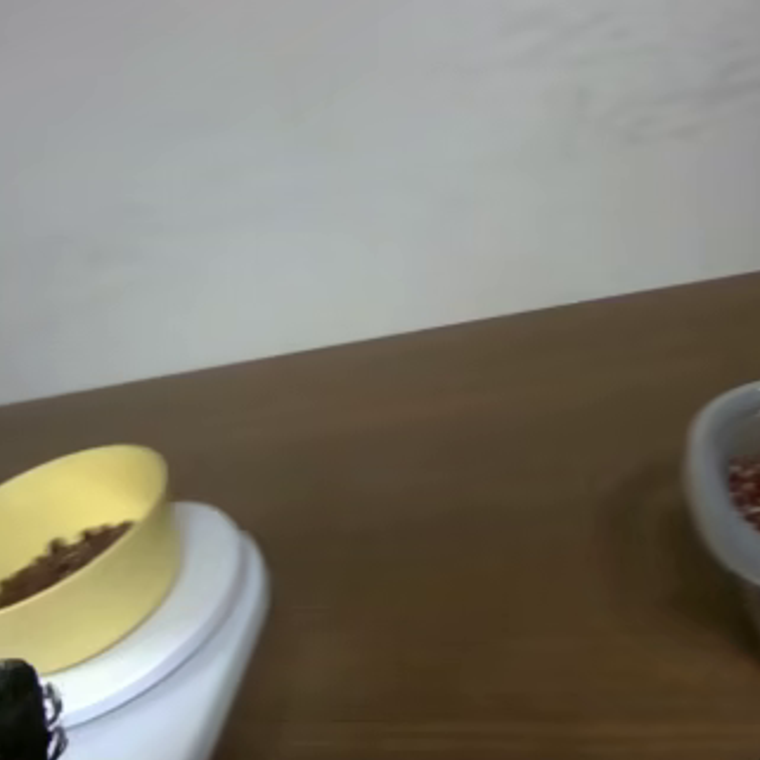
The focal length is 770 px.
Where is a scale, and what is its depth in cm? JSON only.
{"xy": [150, 690], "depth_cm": 31.4}
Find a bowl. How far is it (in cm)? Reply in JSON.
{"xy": [102, 486], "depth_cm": 39.0}
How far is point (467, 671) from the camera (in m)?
0.32
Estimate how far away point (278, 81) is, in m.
0.55
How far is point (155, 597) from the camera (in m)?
0.33
